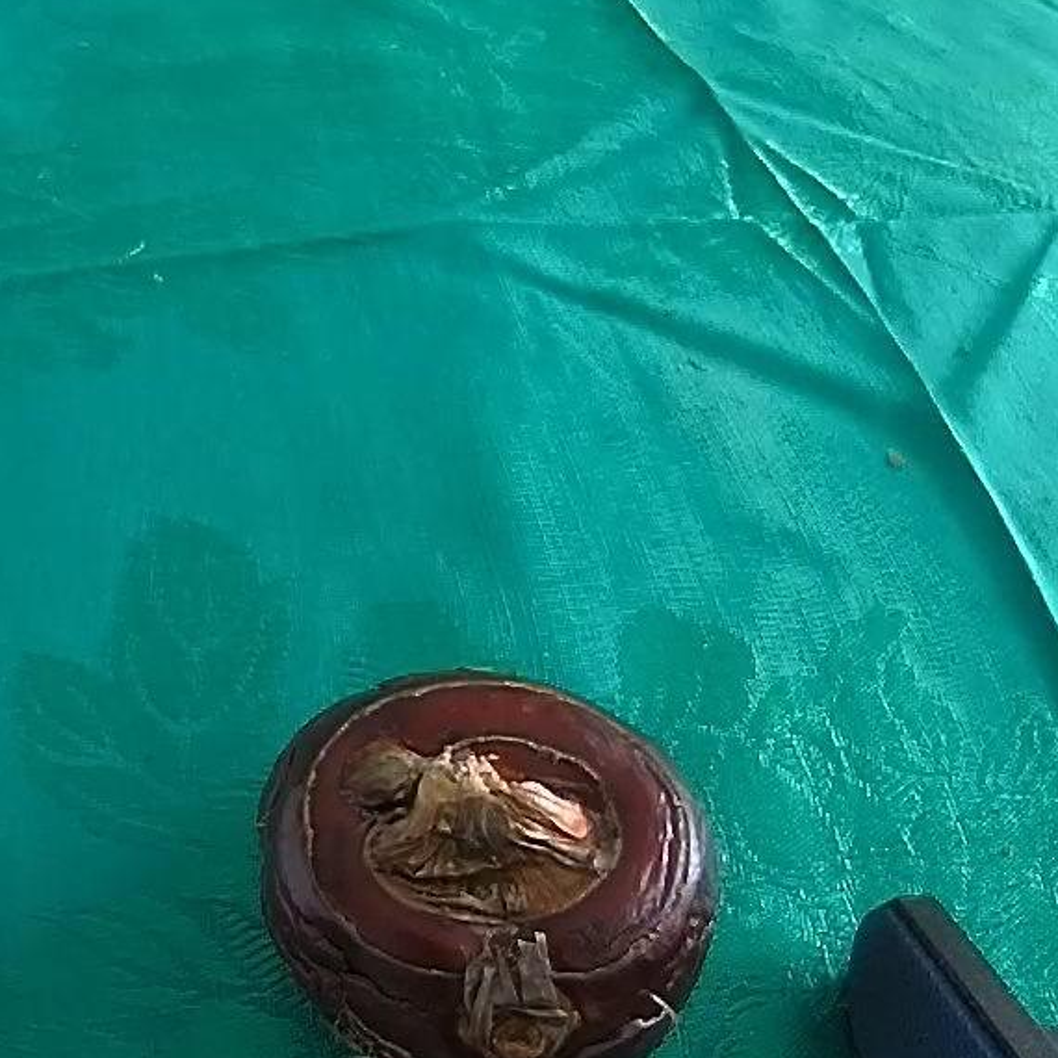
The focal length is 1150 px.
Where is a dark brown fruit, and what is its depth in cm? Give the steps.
Location: (487, 865)
Edge pixels: (266, 795), (693, 982)
Span in the image = sqrt((693 - 266)**2 + (982 - 795)**2) = 466 px
Physical span ~ 4.2 cm
Depth = focal length * physical span / span in the image = 1150 * 4.2 / 466 = 10.4 cm
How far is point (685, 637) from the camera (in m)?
0.135
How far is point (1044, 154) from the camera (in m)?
0.206
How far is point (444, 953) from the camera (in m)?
0.093
